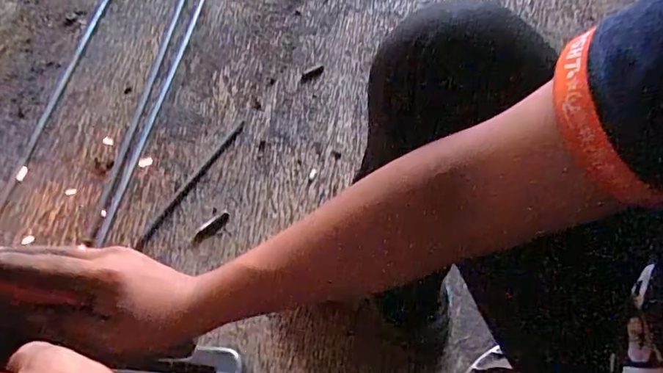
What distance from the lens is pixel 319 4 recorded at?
105.9cm

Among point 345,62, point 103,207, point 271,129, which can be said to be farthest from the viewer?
point 345,62

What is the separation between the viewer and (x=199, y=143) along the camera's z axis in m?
0.867

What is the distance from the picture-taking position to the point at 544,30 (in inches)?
42.37

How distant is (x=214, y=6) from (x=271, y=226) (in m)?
0.532

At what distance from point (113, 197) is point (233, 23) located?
0.452 metres

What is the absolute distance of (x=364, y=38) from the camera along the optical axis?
1015 millimetres

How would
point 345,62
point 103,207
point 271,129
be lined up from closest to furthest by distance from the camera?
point 103,207, point 271,129, point 345,62

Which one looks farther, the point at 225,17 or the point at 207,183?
the point at 225,17

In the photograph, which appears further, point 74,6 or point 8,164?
point 74,6

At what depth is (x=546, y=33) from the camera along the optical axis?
3.537 ft

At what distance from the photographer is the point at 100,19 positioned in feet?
3.332

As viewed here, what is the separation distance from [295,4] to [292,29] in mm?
75

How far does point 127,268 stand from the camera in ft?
1.180

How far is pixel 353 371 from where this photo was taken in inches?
27.17

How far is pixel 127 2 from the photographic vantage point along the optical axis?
1.039 m

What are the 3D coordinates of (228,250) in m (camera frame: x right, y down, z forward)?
(-0.164, 0.101, 0.771)

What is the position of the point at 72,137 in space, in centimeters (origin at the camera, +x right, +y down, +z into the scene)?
(-45.4, -8.6, 85.3)

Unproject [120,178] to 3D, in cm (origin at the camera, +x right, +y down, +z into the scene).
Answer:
(-35.7, -1.4, 82.1)

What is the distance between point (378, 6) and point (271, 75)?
0.992 feet

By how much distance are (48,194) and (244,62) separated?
42.3 centimetres

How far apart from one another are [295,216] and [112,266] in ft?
1.535

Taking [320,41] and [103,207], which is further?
[320,41]
